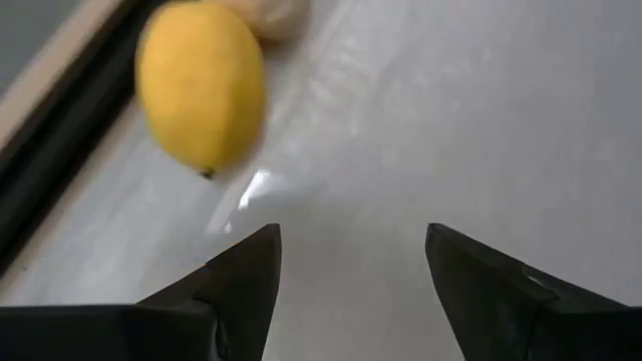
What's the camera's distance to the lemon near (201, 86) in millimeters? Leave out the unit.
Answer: 114
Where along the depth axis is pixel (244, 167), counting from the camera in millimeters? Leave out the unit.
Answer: 161
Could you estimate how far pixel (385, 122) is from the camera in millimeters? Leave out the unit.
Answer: 175
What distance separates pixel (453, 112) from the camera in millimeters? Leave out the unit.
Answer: 181
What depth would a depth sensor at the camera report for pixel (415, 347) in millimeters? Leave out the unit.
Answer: 166
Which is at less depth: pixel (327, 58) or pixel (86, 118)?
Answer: pixel (86, 118)
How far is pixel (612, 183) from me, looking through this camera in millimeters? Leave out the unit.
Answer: 192
